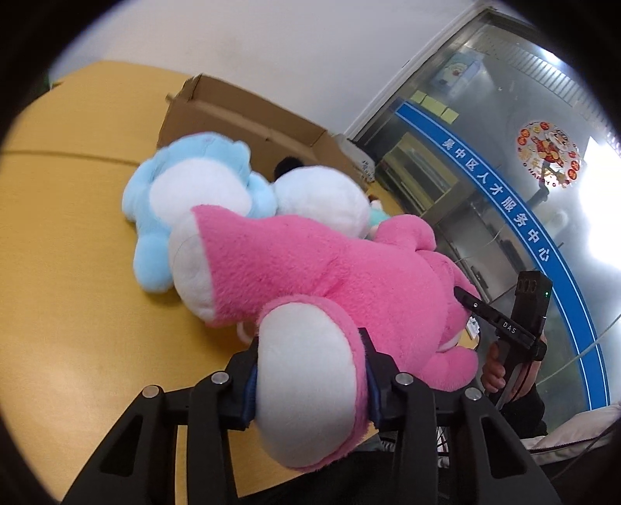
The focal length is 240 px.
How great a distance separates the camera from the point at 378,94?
3.348 ft

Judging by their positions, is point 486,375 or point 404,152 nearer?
point 486,375

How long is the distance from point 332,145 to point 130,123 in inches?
21.18

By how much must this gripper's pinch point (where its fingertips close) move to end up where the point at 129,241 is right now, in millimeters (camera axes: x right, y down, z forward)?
(-210, -66, 90)

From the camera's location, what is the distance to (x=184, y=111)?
0.978 ft

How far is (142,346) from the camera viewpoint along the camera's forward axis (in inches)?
6.87

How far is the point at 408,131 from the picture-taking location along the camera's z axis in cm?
102.7

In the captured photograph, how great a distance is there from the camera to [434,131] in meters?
0.89

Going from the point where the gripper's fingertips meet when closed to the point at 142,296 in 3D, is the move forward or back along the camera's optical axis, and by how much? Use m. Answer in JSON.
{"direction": "forward", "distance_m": 0.072}

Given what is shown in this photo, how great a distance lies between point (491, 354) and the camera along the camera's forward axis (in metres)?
0.22

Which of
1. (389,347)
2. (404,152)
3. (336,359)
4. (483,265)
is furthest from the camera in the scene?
(404,152)

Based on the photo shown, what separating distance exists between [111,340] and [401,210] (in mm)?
1103

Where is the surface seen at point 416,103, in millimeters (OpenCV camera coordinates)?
(576, -886, 963)

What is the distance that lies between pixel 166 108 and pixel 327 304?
629 mm

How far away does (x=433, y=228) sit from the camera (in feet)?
3.04

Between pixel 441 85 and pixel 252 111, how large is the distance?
3.343 ft

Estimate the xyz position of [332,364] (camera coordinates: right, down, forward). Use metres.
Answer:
(0.009, 0.036, 0.083)

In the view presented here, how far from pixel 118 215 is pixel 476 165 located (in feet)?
3.69

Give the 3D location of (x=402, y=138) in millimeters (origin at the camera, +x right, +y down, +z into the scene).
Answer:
(493, -682, 1058)

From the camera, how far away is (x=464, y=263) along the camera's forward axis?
0.82m

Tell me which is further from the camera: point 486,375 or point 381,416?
point 486,375

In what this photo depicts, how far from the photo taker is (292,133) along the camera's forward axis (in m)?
0.69

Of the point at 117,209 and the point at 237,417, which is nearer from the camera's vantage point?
the point at 237,417

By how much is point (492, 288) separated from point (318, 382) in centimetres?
95.0

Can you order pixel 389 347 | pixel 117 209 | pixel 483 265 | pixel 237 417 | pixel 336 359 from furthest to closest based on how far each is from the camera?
1. pixel 483 265
2. pixel 117 209
3. pixel 389 347
4. pixel 336 359
5. pixel 237 417

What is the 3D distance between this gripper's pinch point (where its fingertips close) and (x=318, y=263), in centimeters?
4.3

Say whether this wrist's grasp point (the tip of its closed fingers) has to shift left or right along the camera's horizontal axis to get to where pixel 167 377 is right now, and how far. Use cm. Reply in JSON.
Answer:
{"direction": "left", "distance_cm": 13.0}
